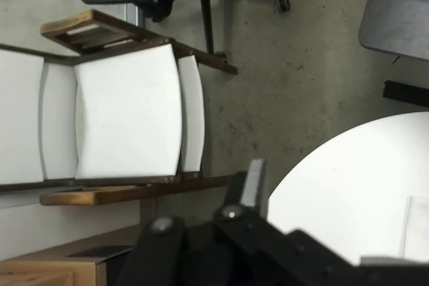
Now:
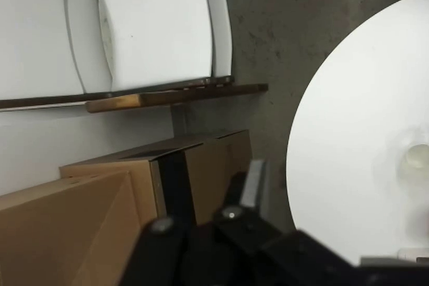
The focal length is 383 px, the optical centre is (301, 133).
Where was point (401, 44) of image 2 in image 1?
[362, 166]
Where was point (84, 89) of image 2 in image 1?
[45, 176]
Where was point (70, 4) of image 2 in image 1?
[46, 92]
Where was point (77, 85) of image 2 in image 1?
[38, 172]
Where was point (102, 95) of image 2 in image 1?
[64, 183]
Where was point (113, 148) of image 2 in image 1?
[67, 238]
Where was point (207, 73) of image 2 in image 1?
[172, 171]
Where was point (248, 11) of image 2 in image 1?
[229, 102]
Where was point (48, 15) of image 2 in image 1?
[20, 103]
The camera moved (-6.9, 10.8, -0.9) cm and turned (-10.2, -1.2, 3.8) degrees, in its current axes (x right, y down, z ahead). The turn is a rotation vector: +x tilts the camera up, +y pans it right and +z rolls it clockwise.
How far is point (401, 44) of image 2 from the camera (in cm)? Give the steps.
Same point in image 1: (362, 166)
Lens distortion: small
Corrected for the turn = (362, 166) rotated by (10.2, 1.2, -3.8) degrees = (370, 93)
Shift in y = 93 − 44 = 49 px
Pixels from centre = 93 − 133 = -40 px
Depth = (focal length × move down − pixels from centre × move ahead) ÷ shift = (383 × 10.8 − (-40) × (-0.9)) ÷ 49 = (4136.4 − 36) ÷ 49 = 4100.4 ÷ 49 = 83.7 cm
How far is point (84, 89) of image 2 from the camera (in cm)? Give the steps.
Same point in image 1: (45, 176)
Lens distortion: small
Corrected for the turn = (45, 176) rotated by (10.2, 1.2, -3.8) degrees = (59, 124)
Shift in y = 124 − 89 = 35 px
Pixels from centre = 124 − 133 = -9 px
Depth = (focal length × move down − pixels from centre × move ahead) ÷ shift = (383 × 10.8 − (-9) × (-0.9)) ÷ 35 = (4136.4 − 8.1) ÷ 35 = 4128.3 ÷ 35 = 118.0 cm
